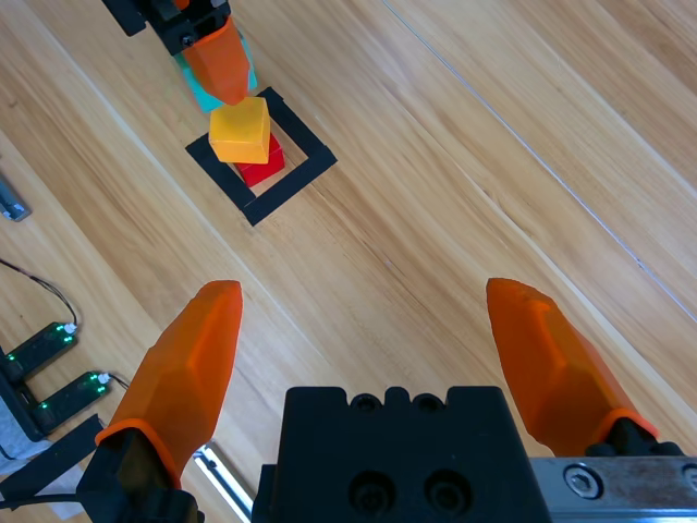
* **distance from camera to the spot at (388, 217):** 40 cm.
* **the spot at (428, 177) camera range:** 41 cm.
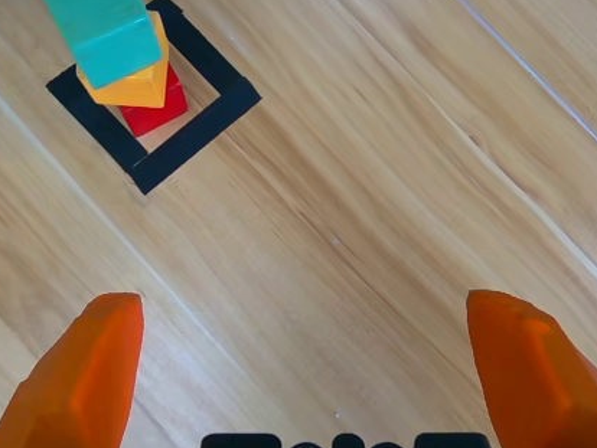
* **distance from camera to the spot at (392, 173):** 38 cm.
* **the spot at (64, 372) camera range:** 11 cm.
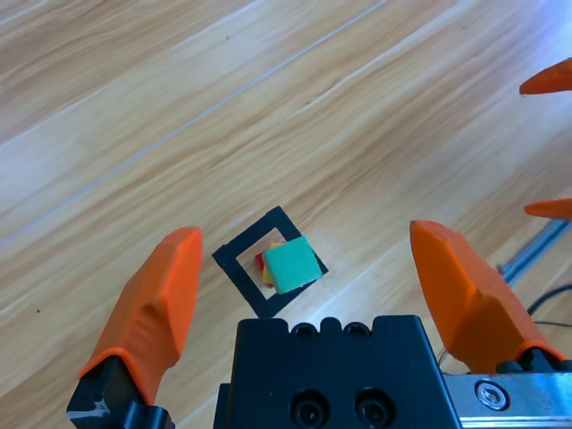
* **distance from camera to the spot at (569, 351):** 45 cm.
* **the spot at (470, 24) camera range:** 53 cm.
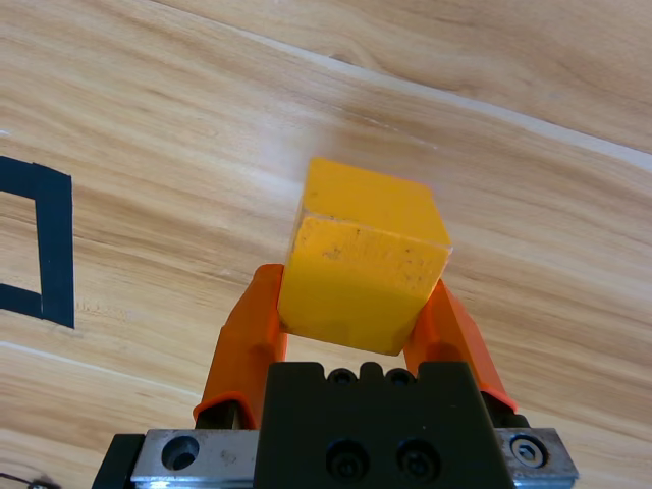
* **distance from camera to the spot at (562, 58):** 16 cm.
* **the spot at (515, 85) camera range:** 16 cm.
